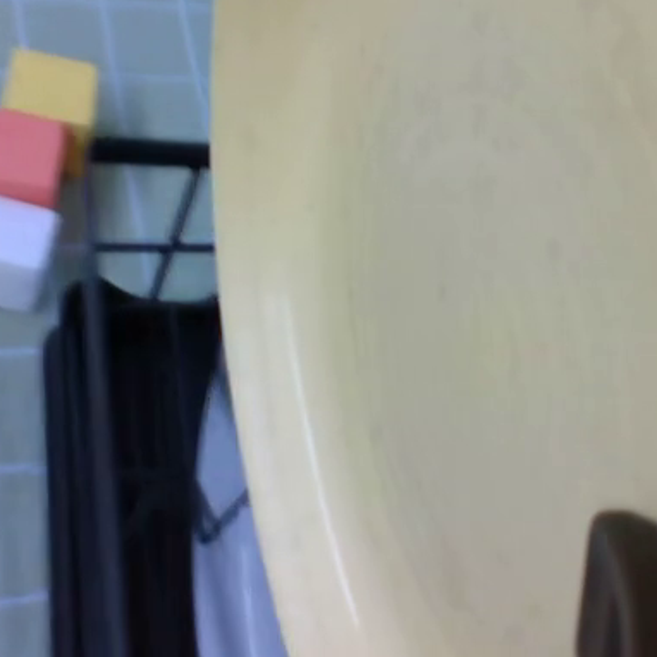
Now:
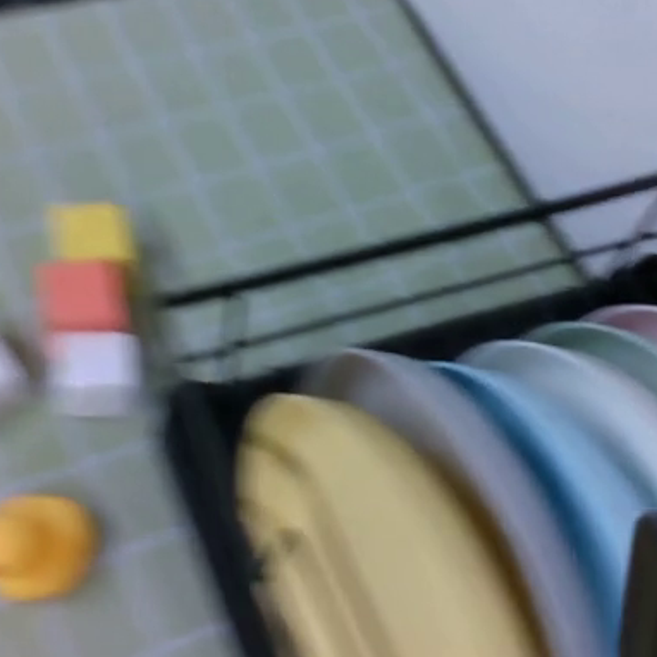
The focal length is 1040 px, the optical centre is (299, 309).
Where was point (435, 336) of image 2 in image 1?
hidden
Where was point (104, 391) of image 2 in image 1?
[2, 272]
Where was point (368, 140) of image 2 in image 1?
hidden
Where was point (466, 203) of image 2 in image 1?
hidden
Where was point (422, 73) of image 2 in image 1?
hidden
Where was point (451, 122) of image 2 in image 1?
hidden
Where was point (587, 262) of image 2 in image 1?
hidden
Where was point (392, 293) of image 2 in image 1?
hidden
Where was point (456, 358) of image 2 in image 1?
hidden
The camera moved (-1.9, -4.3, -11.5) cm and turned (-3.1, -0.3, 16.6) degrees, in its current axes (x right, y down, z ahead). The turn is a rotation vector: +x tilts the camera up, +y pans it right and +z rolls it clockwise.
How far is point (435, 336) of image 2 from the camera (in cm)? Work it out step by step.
Match in image 1: hidden, so can't triangulate
Depth by eye ≈ 54.8 cm
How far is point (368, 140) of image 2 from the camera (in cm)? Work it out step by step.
Match in image 1: hidden, so can't triangulate
Depth by eye ≈ 63.7 cm
